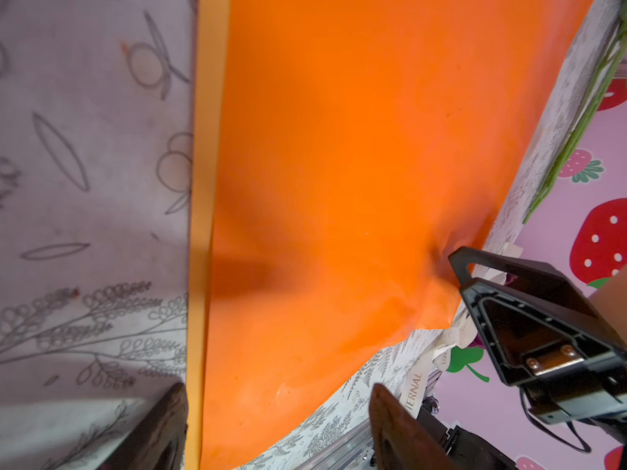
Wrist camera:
How much distance separates the camera from the spot at (374, 288)? (Unit: centimetres) Reply in plain English.
The spot at (374, 288) sits about 16.4 cm away.

How much distance separates the camera from the spot at (148, 232)? (Unit: centimetres) Reply in plain English.
The spot at (148, 232) sits about 5.9 cm away.

How much distance separates the camera from the spot at (216, 375)? (Unit: centimetres) Reply in plain English.
The spot at (216, 375) sits about 9.3 cm away.

How much distance separates the camera from the spot at (576, 353)? (Unit: centimetres) Reply in plain English.
The spot at (576, 353) sits about 16.8 cm away.

